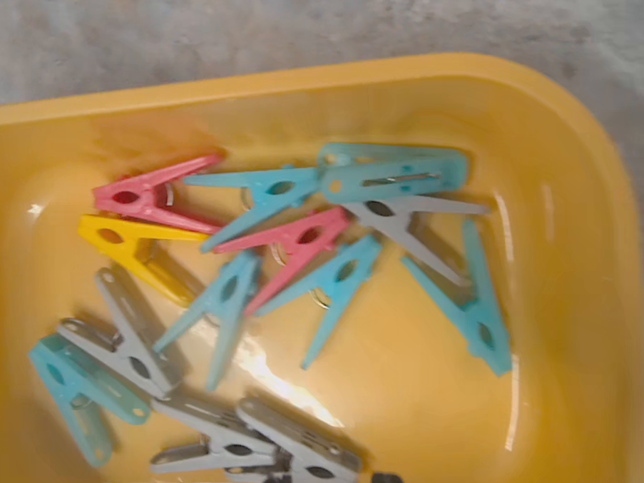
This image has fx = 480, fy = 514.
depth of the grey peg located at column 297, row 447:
201 mm
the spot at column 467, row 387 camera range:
200 mm
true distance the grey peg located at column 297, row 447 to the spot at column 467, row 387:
74 mm
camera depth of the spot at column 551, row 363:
181 mm
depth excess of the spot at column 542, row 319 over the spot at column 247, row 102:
36 mm
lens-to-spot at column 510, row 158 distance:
180 mm
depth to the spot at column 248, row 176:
196 mm
